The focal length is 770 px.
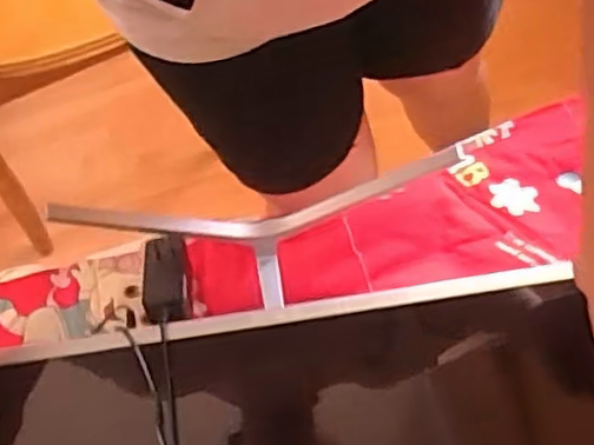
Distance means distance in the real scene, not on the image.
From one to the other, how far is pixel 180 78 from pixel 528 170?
0.383 meters

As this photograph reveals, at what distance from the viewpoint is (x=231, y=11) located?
1.737 ft

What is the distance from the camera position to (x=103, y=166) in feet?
4.688

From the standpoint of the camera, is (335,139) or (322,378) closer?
(335,139)

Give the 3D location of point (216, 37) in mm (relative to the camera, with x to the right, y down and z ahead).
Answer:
(-59, -137, 567)

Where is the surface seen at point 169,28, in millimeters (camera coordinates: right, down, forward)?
(-94, -142, 565)

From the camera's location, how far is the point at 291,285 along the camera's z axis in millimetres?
742

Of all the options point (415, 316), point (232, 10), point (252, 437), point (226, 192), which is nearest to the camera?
point (232, 10)

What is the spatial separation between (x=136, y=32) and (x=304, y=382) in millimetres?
519

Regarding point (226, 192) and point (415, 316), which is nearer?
point (415, 316)

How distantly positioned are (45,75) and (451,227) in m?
0.735

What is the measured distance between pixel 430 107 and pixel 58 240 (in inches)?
29.19

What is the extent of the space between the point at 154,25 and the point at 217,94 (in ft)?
0.465

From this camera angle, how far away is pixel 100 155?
4.695 feet

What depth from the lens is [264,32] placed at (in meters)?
0.587

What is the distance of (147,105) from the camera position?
4.798ft

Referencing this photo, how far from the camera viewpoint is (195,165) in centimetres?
145.0

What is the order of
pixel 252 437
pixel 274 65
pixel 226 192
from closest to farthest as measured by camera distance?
pixel 274 65 → pixel 252 437 → pixel 226 192

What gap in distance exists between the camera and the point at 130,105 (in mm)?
1457

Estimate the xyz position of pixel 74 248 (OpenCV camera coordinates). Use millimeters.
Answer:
(-398, 47, 1394)

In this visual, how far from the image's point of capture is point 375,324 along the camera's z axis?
96.2 centimetres

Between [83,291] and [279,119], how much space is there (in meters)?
0.259

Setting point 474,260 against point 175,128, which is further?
point 175,128
